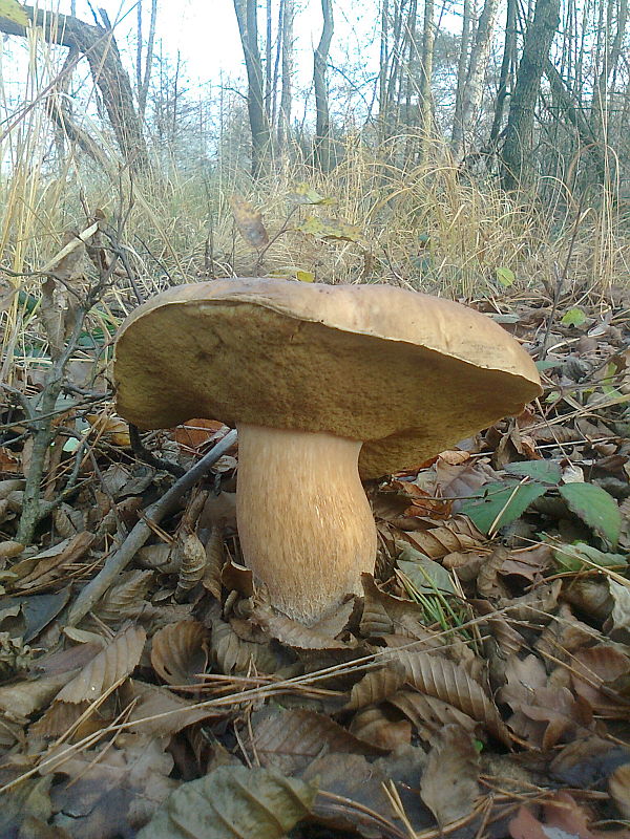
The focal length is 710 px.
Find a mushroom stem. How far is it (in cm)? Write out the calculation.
Location: (303, 518)
Opposite edges: (282, 430), (324, 615)
Size in the image = sqrt((324 - 282)^2 + (615 - 430)^2) = 190 px
Actual size ≈ 8.4 cm
Depth = focal length * actual size / size in the image = 710 * 8.4 / 190 = 31.4 cm
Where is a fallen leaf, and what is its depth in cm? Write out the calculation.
Location: (450, 776)
Opposite edges: (442, 829), (455, 725)
Size in the image = sqrt((455 - 442)^2 + (829 - 725)^2) = 105 px
Actual size ≈ 3.4 cm
Depth = focal length * actual size / size in the image = 710 * 3.4 / 105 = 23.0 cm
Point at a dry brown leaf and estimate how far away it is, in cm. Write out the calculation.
Location: (301, 738)
Opposite edges: (253, 735), (385, 750)
Size in the image = sqrt((385 - 253)^2 + (750 - 735)^2) = 133 px
Actual size ≈ 4.6 cm
Depth = focal length * actual size / size in the image = 710 * 4.6 / 133 = 24.6 cm
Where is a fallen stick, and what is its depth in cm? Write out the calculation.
Location: (144, 533)
Opposite edges: (66, 623), (232, 430)
Size in the image = sqrt((232 - 66)^2 + (623 - 430)^2) = 255 px
Actual size ≈ 12.1 cm
Depth = focal length * actual size / size in the image = 710 * 12.1 / 255 = 33.7 cm
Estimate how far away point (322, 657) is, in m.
0.275
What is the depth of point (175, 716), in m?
0.252
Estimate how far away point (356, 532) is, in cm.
31.8
